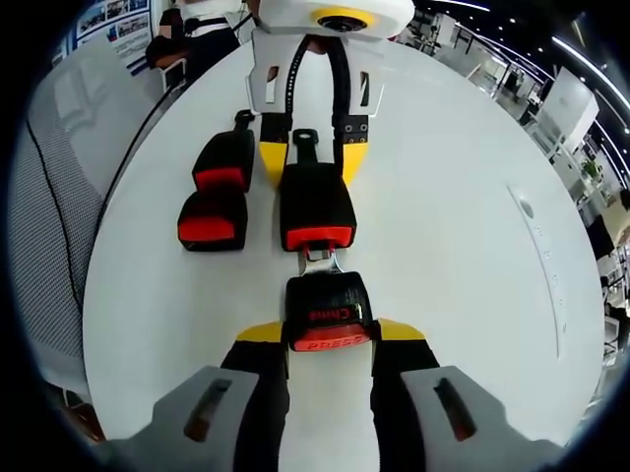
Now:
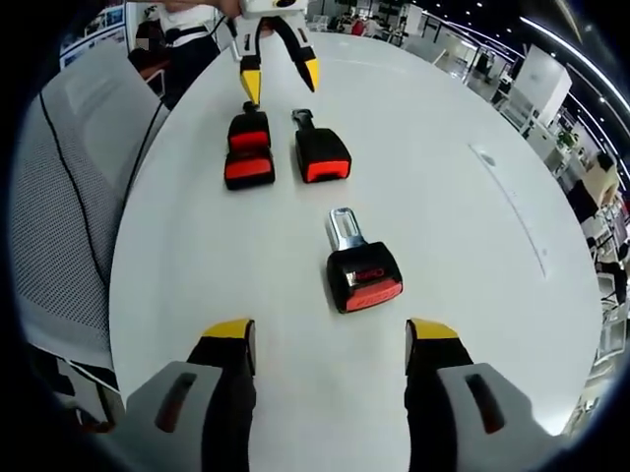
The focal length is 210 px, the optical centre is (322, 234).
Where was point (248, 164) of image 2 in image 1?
[206, 225]
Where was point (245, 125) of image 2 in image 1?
[218, 155]
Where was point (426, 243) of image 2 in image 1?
[437, 350]
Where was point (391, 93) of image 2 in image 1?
[423, 113]
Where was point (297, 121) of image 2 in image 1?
[297, 146]
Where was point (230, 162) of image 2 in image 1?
[185, 217]
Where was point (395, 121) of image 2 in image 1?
[426, 153]
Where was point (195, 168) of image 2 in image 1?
[162, 204]
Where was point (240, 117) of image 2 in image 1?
[220, 138]
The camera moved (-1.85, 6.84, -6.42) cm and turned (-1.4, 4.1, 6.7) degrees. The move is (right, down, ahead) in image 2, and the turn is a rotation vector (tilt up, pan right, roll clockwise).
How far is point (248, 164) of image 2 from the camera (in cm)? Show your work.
In image 1: (206, 225)
Lens distortion: too large to triangulate
Estimated depth ≈ 18.8 cm
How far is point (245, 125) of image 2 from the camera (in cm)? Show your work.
In image 1: (218, 155)
Lens distortion: too large to triangulate
Estimated depth ≈ 21.6 cm
